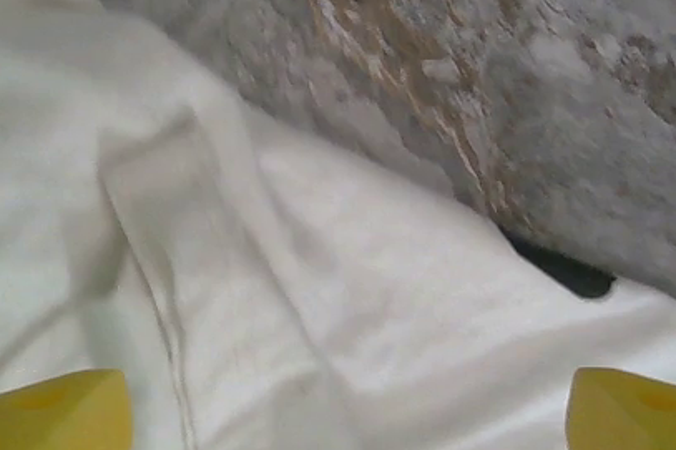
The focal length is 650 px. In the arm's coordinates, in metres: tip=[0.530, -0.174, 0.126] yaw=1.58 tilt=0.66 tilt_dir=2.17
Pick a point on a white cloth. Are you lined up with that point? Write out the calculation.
White cloth: pixel (288, 437)
Going straight down, the gripper lands at: (173, 278)
Error right in the image ~ 0.035 m
Error up in the image ~ -0.054 m
Image right, in the arm's axes = (cos(yaw), sin(yaw)) = (cos(1.58), sin(1.58)) = (-0.009, 1.000)
Image up, in the arm's axes = (-sin(yaw), cos(yaw)) = (-1.000, -0.009)
Move = error right * image right + error up * image up = 0.035 * (-0.009, 1.000) + (-0.054) * (-1.000, -0.009) = (0.054, 0.035) m
Goal = tip + move = (0.530, -0.174) + (0.054, 0.035) = (0.584, -0.139) m
Distance to move = sqrt(0.054**2 + 0.035**2) = 0.064 m
Lined up (within 0.02 m)? 0.064 >= 0.02, so no
